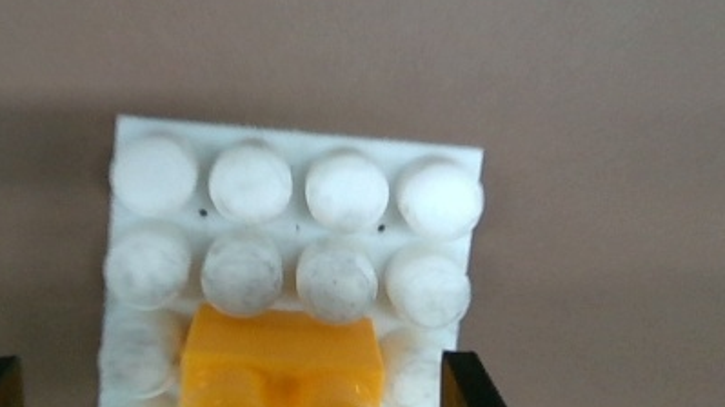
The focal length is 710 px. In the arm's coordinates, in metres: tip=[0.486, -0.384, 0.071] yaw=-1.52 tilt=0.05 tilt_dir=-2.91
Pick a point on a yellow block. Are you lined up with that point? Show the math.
Yellow block: pixel (278, 391)
Going straight down, the gripper lands at: (245, 278)
Offset right in the image ≈ 0.010 m
Offset up in the image ≈ -0.023 m
Image right, in the arm's axes = (cos(yaw), sin(yaw)) = (cos(-1.52), sin(-1.52)) = (0.051, -0.999)
Image up, in the arm's axes = (-sin(yaw), cos(yaw)) = (0.999, 0.051)
Move = offset right × image right + offset up × image up = 0.010 × (0.051, -0.999) + (-0.023) × (0.999, 0.051) = (-0.022, -0.011) m
Target = tip + move = (0.486, -0.384) + (-0.022, -0.011) = (0.464, -0.395) m
Length of the move = √((-0.022)² + (-0.011)²) = 0.025 m
Lined up (within 0.02 m)? 0.025 ≥ 0.02, so no
